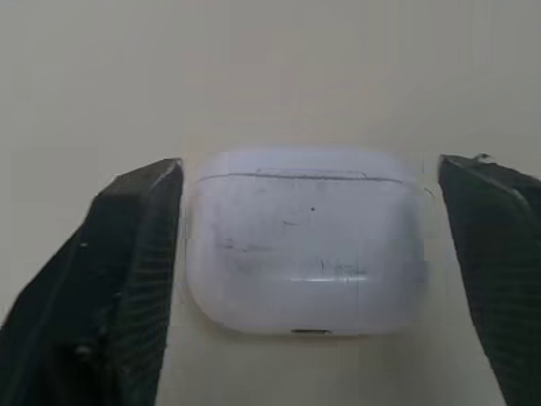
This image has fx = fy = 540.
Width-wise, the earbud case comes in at 0.05 m.
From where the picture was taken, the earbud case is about 0.10 m away.
